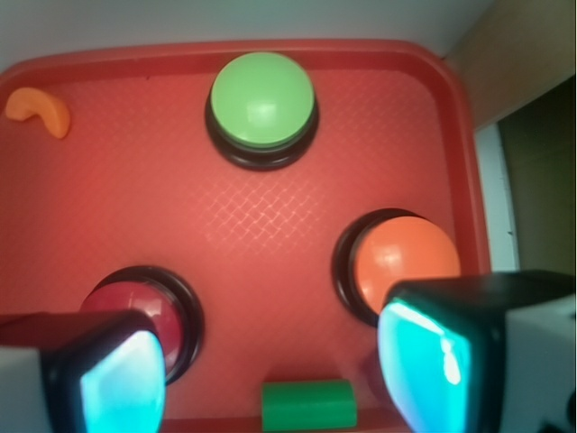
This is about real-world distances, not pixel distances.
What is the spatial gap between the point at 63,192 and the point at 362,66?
257 mm

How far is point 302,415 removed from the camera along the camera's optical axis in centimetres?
18.7

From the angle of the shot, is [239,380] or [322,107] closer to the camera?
[239,380]

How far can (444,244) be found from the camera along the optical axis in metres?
0.191

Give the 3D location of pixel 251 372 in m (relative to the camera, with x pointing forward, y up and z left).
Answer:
(0.207, -0.107, 0.016)

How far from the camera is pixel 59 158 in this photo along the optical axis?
0.221 m

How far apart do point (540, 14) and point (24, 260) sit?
385 mm

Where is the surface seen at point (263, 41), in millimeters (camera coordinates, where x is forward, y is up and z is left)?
(226, 140, 8)

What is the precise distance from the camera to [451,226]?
0.228 metres

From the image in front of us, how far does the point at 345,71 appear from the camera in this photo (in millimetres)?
242

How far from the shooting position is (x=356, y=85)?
0.240 m

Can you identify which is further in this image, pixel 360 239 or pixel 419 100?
pixel 419 100

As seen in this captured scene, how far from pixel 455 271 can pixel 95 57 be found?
306mm

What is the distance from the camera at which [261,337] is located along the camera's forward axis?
210 millimetres

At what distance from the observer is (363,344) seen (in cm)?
21.3

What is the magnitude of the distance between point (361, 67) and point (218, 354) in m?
0.250

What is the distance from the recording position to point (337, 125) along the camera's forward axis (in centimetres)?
23.4

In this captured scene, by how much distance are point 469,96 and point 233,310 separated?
0.810 ft

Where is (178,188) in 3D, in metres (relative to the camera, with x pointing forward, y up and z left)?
(0.221, 0.024, 0.072)

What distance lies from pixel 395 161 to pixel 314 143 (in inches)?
2.59
